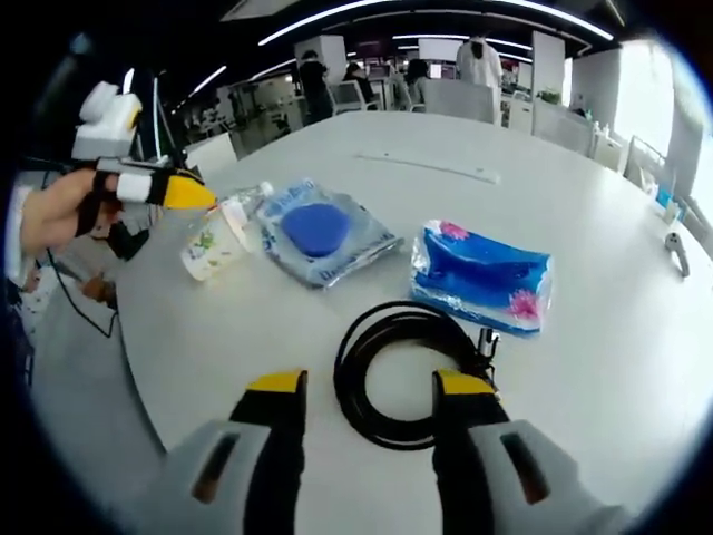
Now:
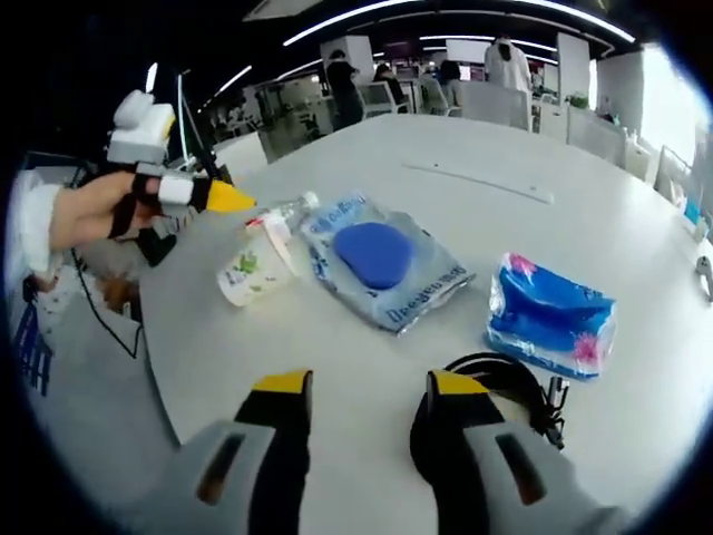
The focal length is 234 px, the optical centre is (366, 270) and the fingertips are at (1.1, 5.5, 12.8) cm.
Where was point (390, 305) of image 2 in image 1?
[323, 268]
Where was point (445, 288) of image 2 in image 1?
[372, 250]
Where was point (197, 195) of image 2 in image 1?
[155, 192]
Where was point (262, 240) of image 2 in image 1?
[219, 220]
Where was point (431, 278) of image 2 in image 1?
[363, 244]
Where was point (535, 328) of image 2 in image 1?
[460, 283]
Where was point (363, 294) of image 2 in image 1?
[302, 261]
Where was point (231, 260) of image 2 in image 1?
[192, 238]
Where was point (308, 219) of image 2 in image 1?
[262, 205]
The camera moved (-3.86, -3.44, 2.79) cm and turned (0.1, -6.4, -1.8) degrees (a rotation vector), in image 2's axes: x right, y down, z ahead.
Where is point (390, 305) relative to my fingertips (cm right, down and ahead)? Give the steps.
Match in image 1: (323, 268)
Lens distortion: small
Without the rotation = (323, 268) rotated by (-0.1, 6.4, 1.8) degrees = (350, 268)
Disparity in x = 350 - 390 = -40 px
Pixels from centre = 350 - 366 = -16 px
Depth = (focal length × move right - pixels from centre × move ahead) / disparity = (234 × (-3.86) - (-16) × 2.79) / (-40) = (-903.24 - (-44.64)) / (-40) = -858.6 / (-40) = 21.5 cm
Right of the camera = (x - centre x) × depth / focal length = (390 - 366) × 21.5 / 234 = 2.2 cm
Down from the camera = (y - centre y) × depth / focal length = (305 - 270) × 21.5 / 234 = 3.2 cm
From the fingertips = (right, down, depth) - fingertips = (2.2, 3.2, 21.5) - (1.1, 5.5, 12.8) = (1.1, -2.3, 8.7) cm
Between the fingers? no
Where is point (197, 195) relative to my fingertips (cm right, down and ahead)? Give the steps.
Match in image 1: (155, 192)
Lens distortion: too large to triangulate
Estimated depth ≈ 16.3 cm
Right of the camera ≈ -15.2 cm
Down from the camera ≈ -6.8 cm
From the fingertips = (right, down, depth) - fingertips = (-15.2, -6.8, 16.3) - (1.1, 5.5, 12.8) = (-16.3, -12.3, 3.5) cm
Between the fingers? no
